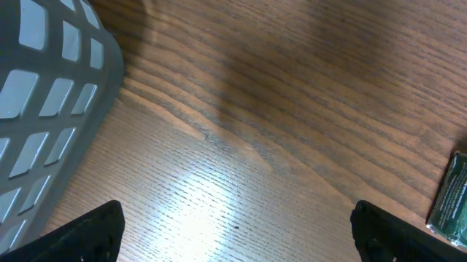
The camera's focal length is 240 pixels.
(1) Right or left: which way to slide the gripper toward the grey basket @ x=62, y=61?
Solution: Left.
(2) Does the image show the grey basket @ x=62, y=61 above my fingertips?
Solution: Yes.
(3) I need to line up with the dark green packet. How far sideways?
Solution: 6.1 inches right.
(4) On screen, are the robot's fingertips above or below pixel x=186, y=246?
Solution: Above.
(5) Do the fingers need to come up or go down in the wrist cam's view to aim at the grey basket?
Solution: Up.
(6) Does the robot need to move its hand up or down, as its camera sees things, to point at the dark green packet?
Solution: Down.
